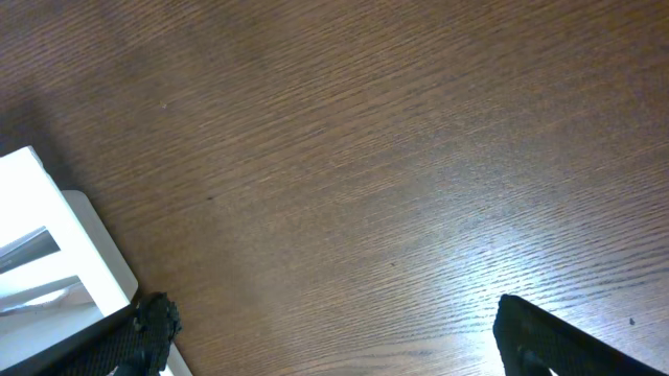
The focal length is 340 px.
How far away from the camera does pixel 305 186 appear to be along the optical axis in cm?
22.6

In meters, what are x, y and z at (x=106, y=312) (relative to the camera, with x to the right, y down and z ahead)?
(-0.132, 0.074, 0.197)

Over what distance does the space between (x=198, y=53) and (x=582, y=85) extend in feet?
0.780

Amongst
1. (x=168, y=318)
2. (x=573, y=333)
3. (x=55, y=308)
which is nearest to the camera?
(x=573, y=333)

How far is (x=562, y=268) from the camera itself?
9.29 inches

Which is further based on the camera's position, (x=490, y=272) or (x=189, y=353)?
(x=189, y=353)

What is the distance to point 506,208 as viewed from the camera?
0.226m

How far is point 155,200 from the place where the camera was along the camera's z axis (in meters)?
0.231

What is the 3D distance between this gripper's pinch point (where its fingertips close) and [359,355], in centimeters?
18.9

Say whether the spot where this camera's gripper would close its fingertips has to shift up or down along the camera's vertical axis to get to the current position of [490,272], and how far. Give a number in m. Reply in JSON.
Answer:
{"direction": "down", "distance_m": 0.025}

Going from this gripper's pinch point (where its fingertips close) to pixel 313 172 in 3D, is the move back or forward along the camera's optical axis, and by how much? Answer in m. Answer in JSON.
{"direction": "forward", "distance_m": 0.129}

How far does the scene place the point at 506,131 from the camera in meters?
0.214

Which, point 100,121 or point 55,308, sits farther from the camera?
point 55,308

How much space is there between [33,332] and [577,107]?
406 mm

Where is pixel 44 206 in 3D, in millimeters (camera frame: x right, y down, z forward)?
(-155, 11, 181)

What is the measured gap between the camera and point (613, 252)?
0.762ft

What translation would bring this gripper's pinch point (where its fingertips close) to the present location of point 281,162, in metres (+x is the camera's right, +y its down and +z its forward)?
(-0.032, -0.051, 0.128)

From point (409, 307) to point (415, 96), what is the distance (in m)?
0.148

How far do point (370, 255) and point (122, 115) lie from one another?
0.189 meters

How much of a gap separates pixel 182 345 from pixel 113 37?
221 millimetres

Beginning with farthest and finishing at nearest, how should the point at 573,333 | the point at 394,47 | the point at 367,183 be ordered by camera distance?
the point at 367,183, the point at 394,47, the point at 573,333

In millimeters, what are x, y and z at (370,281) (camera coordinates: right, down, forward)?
(28, 68, 242)

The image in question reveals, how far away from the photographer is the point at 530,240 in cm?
23.2

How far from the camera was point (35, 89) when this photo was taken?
0.215 metres

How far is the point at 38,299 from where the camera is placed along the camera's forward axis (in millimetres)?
244

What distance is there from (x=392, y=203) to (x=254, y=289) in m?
0.117

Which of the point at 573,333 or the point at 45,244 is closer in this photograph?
the point at 573,333
